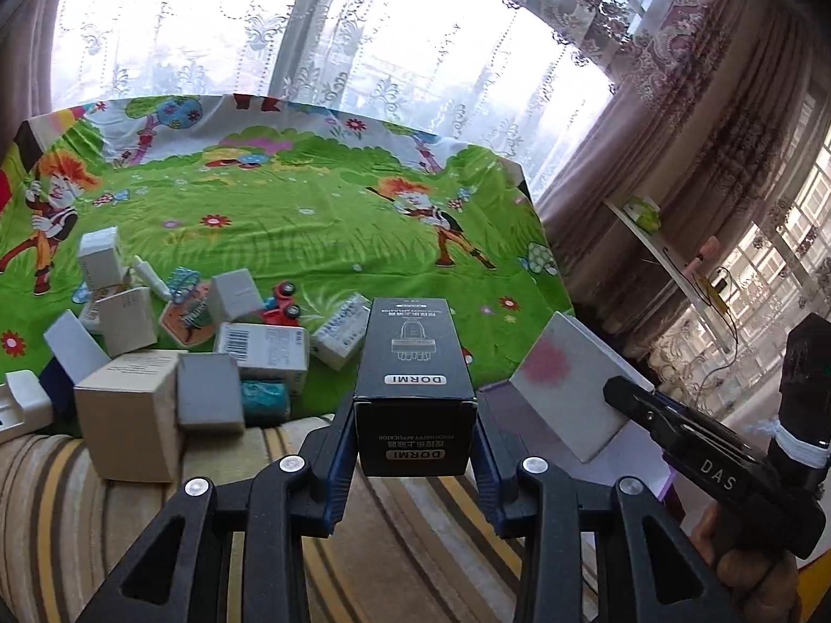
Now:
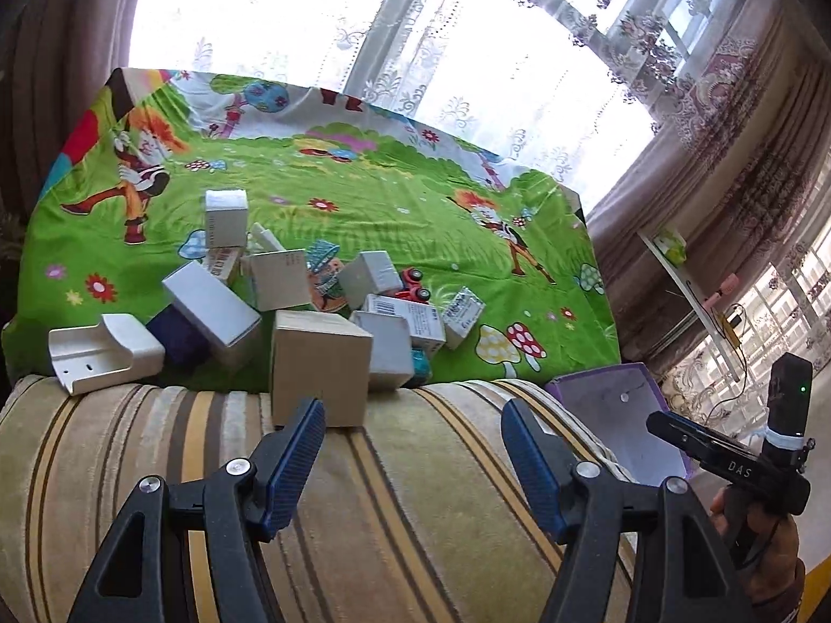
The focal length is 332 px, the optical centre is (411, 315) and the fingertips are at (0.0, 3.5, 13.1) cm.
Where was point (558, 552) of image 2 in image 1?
out of view
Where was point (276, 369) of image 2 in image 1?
[84, 430]
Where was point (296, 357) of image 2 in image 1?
[95, 418]
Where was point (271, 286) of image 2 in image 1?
[117, 330]
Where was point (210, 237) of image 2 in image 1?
[89, 280]
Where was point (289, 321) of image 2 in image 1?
[95, 377]
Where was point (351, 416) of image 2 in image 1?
[160, 472]
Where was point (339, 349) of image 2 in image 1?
[126, 407]
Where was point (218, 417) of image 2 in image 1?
[70, 469]
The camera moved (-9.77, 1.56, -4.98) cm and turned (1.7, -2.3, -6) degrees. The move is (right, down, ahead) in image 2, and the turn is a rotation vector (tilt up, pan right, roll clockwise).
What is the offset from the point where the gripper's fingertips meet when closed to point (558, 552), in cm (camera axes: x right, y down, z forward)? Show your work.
Match in image 1: out of view, so can't triangulate
Estimated depth ≈ 12.0 cm
Right of the camera ≈ 7.3 cm
Down from the camera ≈ 11.7 cm
From the fingertips = (right, down, depth) - fingertips = (7.3, 11.7, 12.0) - (0.0, 3.5, 13.1) = (7.3, 8.2, -1.1) cm
Would closing now pinch that exact spot? no
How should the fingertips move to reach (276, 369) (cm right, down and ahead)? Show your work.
Match in image 1: (84, 430)
Lens distortion: too large to triangulate
Estimated depth ≈ 14.9 cm
Right of the camera ≈ -6.5 cm
Down from the camera ≈ 2.6 cm
From the fingertips = (right, down, depth) - fingertips = (-6.5, 2.6, 14.9) - (0.0, 3.5, 13.1) = (-6.5, -0.9, 1.8) cm
Would closing now pinch that exact spot? no
